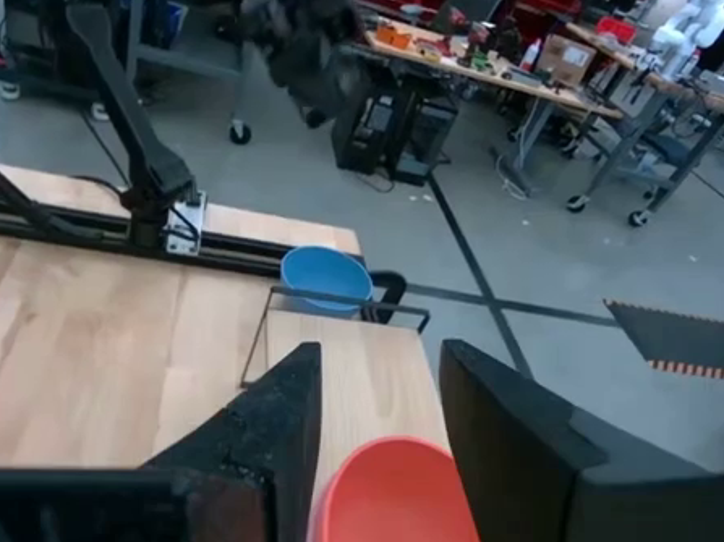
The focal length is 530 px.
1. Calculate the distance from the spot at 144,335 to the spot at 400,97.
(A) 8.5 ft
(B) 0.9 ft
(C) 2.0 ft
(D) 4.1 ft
(A) 8.5 ft
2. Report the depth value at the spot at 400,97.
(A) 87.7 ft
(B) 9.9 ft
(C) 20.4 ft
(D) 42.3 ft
(B) 9.9 ft
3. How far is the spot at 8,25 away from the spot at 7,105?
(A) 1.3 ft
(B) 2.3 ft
(A) 1.3 ft
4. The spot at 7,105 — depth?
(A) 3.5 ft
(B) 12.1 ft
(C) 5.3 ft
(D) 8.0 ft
(D) 8.0 ft
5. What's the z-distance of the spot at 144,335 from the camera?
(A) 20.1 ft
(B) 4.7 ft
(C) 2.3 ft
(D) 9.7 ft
(C) 2.3 ft
